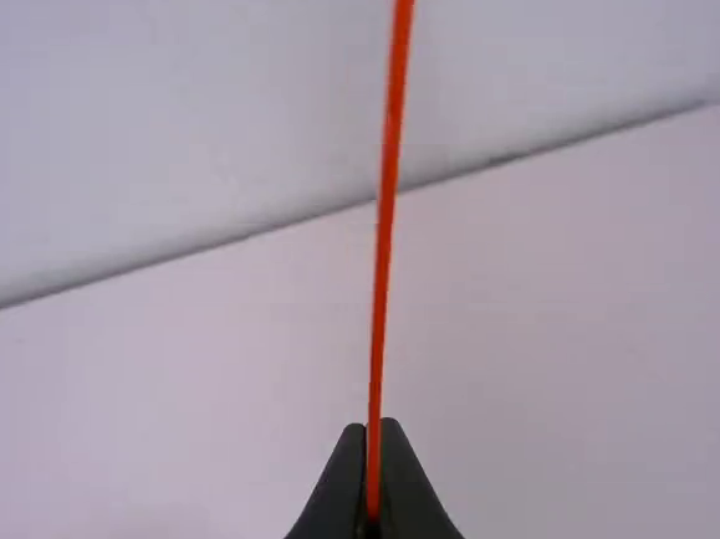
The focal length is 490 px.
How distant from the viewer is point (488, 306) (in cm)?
38.9

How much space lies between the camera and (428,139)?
0.420 metres

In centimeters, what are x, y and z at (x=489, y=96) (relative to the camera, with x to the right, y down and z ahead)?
(10.6, -14.2, 39.7)

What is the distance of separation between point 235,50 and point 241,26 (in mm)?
16

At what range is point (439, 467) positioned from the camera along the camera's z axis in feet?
1.093

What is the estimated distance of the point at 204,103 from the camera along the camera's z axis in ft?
1.069

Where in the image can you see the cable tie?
(389, 203)

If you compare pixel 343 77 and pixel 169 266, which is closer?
pixel 343 77

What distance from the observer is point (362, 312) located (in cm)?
39.3

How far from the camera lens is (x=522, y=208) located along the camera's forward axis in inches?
17.02

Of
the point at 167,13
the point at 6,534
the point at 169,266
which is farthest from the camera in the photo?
the point at 169,266

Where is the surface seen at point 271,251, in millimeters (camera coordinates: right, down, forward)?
(-76, -16, 425)

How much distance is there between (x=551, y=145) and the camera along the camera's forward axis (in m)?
0.476

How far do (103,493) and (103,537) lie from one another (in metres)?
0.027

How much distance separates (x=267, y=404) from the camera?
1.185 ft

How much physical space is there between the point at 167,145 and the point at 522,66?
0.276 m

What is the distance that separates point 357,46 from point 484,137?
165 mm

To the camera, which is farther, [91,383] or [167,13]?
[91,383]
